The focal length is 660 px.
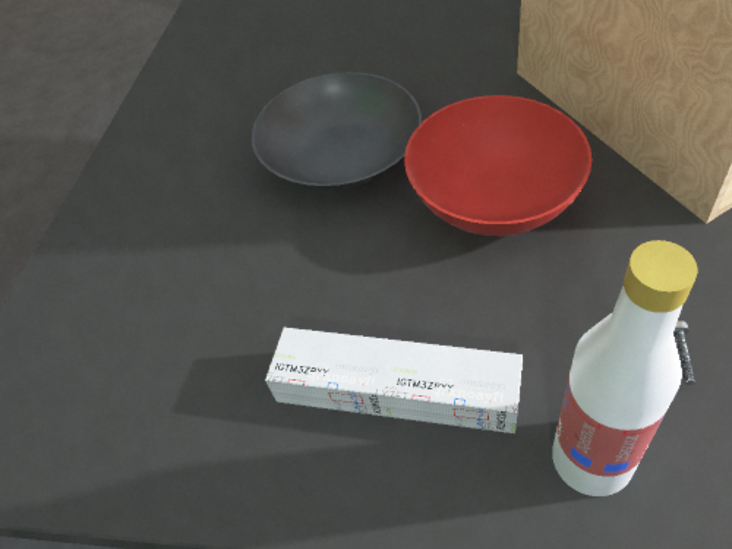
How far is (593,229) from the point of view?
602mm

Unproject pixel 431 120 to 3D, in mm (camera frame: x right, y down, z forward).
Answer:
(65, -150, 638)

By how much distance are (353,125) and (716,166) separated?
1.221 feet

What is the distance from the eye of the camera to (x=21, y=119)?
2132 mm

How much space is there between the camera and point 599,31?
0.60 meters

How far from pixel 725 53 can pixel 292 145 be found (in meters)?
0.42

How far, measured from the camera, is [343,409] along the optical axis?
0.52m

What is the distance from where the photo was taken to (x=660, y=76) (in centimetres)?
55.4

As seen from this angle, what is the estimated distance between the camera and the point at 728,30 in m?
0.47

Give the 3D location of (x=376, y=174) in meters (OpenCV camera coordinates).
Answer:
(0.012, -0.095, 0.630)

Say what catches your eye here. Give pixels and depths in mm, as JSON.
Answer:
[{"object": "bolt", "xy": [684, 352], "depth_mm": 502}, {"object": "bowl", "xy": [335, 129], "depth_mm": 728}, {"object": "bottle", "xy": [624, 374], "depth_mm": 337}]

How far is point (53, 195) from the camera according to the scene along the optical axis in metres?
1.90

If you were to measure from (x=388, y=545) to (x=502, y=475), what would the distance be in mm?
96

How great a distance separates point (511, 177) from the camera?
650mm

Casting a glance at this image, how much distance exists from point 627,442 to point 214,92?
62.4 cm
